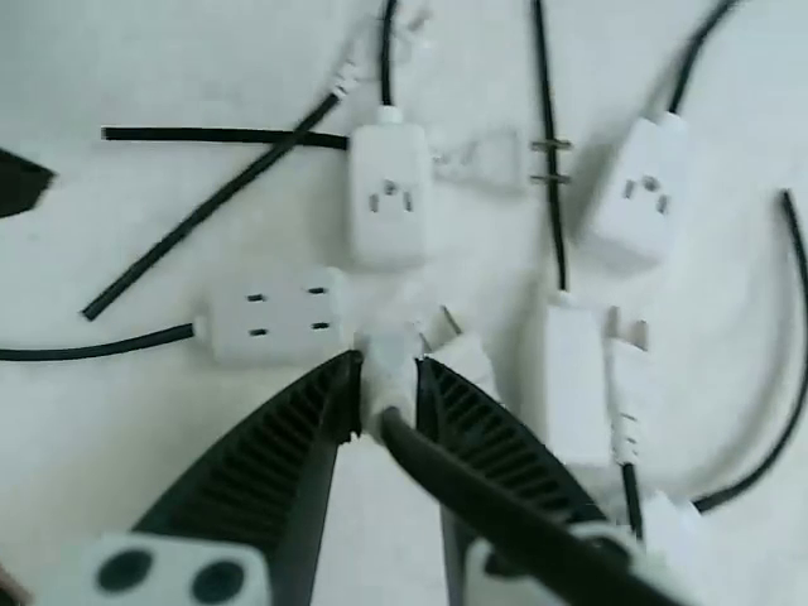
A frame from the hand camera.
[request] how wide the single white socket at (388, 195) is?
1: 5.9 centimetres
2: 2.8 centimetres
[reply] 2: 2.8 centimetres
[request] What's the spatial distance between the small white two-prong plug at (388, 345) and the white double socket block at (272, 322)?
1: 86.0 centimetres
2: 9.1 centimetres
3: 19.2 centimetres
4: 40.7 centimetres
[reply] 2: 9.1 centimetres
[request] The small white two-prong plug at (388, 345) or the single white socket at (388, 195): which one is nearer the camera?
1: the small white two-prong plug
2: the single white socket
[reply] 1: the small white two-prong plug
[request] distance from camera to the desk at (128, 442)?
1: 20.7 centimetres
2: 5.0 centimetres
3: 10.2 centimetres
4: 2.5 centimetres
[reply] 1: 20.7 centimetres
